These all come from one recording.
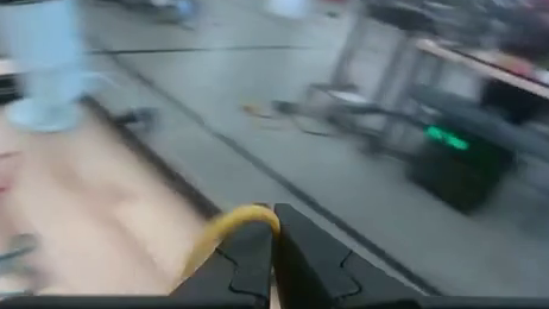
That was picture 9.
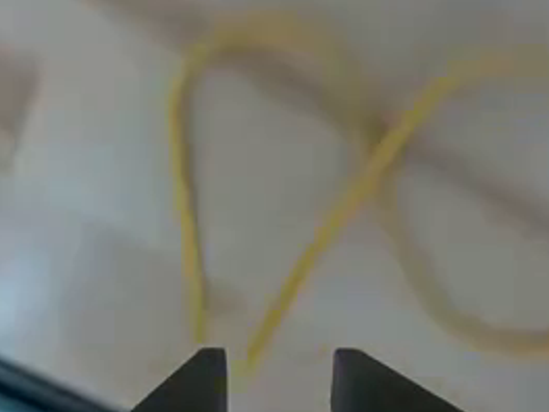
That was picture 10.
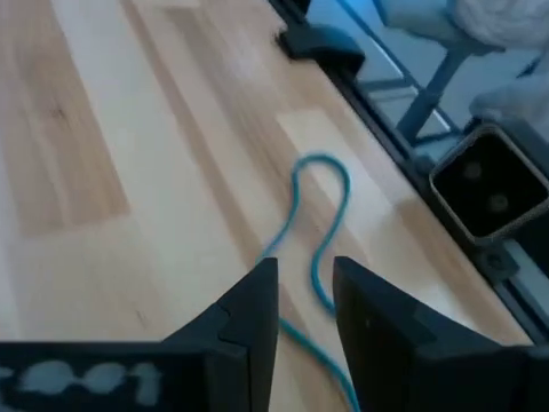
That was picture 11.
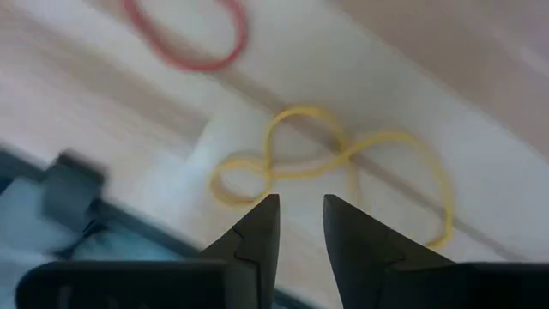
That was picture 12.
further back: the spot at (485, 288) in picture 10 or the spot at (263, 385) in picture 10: The spot at (263, 385) in picture 10
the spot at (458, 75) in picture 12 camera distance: 0.09 metres
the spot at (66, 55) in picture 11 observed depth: 0.19 metres
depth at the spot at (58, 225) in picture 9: 0.42 metres
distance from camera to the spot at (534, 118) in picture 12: 0.09 metres
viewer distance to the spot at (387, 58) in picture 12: 0.09 metres
